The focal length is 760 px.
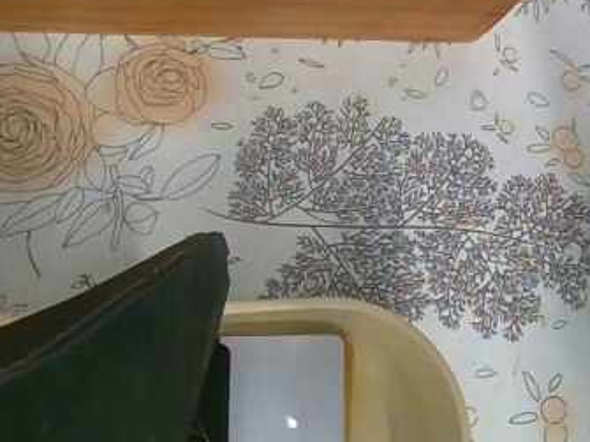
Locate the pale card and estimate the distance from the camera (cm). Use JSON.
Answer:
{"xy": [286, 437], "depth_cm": 21.7}

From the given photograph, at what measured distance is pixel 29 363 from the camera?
0.09 meters

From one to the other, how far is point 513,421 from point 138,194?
5.40 inches

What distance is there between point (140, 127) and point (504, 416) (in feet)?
0.48

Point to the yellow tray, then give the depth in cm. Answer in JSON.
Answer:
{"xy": [418, 411], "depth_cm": 21.4}

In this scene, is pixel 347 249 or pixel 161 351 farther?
pixel 347 249

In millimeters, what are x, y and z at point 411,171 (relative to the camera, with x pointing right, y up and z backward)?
(39, 16, -252)

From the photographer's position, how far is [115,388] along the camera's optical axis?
0.11 meters

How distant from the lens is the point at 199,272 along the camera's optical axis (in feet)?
0.46

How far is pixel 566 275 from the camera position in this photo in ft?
0.84

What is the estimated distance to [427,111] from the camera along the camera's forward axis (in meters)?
0.26

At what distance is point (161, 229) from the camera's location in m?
0.23

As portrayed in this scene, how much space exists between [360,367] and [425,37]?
114 millimetres

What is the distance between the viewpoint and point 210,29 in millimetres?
241

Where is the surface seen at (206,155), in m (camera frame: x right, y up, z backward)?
(-0.025, 0.020, -0.240)

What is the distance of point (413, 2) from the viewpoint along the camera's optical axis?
22.9 cm

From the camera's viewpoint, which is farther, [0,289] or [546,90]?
[546,90]

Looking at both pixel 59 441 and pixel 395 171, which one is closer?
pixel 59 441

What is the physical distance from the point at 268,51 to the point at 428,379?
11.6 cm
